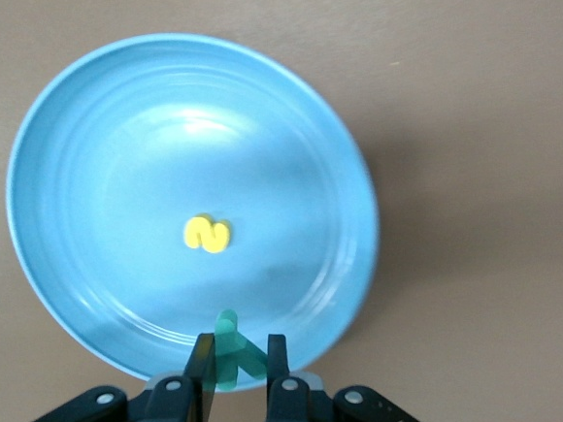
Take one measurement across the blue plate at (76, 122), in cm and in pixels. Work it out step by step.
Real size ≈ 19.2 cm
Edge pixels: (8, 216), (373, 192)
Size in the image = √((373 - 8)² + (216 - 192)²) = 366 px
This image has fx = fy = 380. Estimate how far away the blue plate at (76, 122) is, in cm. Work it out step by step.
Depth = focal length × real size / size in the image = 380 × 19.2 / 366 = 19.9 cm
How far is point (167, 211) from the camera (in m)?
0.213
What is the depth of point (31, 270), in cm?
21.4
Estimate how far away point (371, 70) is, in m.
0.188
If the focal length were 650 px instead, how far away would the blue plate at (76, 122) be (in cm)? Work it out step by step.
Depth = focal length × real size / size in the image = 650 × 19.2 / 366 = 34.1 cm
